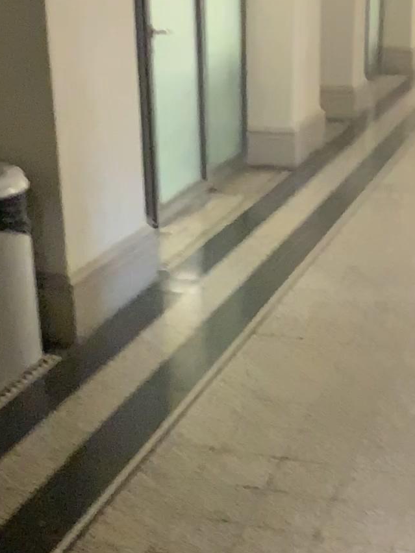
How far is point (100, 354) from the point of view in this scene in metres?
4.00

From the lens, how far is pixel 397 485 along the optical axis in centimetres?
296

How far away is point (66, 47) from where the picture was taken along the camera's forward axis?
159 inches

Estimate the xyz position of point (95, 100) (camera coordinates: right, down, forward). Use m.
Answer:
(-0.45, -0.71, 4.25)

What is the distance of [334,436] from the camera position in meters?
3.26

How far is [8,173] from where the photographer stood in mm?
3782

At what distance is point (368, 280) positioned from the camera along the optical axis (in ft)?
15.5

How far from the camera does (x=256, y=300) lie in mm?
4519

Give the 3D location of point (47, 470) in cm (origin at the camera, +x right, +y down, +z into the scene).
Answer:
(-49, 59, 311)

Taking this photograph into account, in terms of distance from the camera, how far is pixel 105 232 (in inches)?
174

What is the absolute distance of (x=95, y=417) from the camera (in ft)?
11.3
